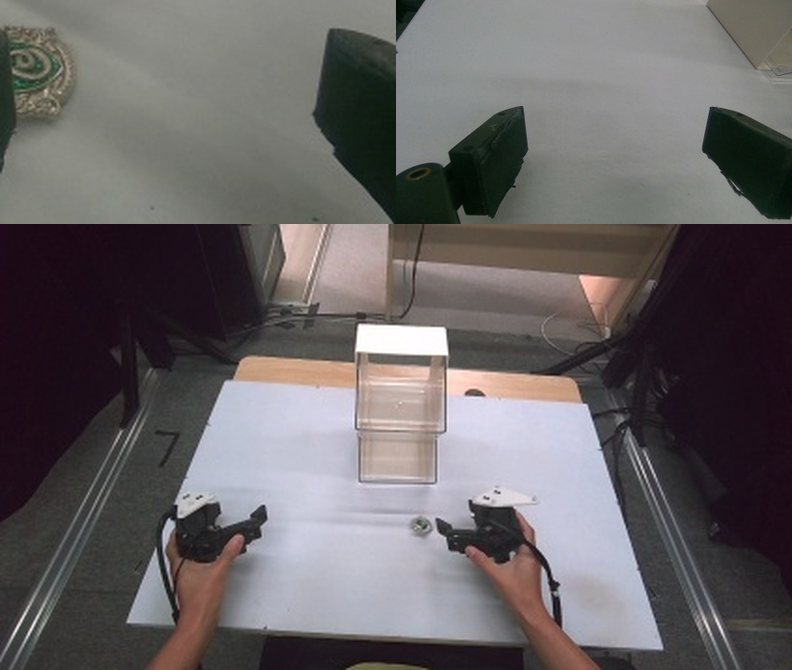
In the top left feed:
Which is farther from the spot the photo was taken from, the point at x=388, y=196 or the green spiral at x=37, y=70? Use a full sentence. Given the point at x=388, y=196 and the green spiral at x=37, y=70, the farther one from the lens is the green spiral at x=37, y=70.
How far is the point at x=129, y=210 from the green spiral at x=37, y=70 (m)? Use a full sentence. Measured point to point, the point at x=129, y=210 and the green spiral at x=37, y=70 are 0.050m apart.
What's the depth of the point at x=155, y=51 in this frame (m)? Use a full sentence. From the viewpoint of this photo, the point at x=155, y=51 is 0.142m away.
the point at x=384, y=139 or the point at x=271, y=218 nearer to camera
Use a full sentence. In the comparison between the point at x=384, y=139 and the point at x=271, y=218, the closer to the camera is the point at x=384, y=139.
How far away from the viewer does the point at x=129, y=210 sit (m)? Use a full sentence. The z-distance from the camera to the point at x=129, y=210 is 0.122m.
0.16m: is the point at x=23, y=58 farther than that from the camera? No.
Camera distance of the point at x=252, y=135 (m)? Use a full sentence. The point at x=252, y=135 has a depth from the camera of 0.132m.
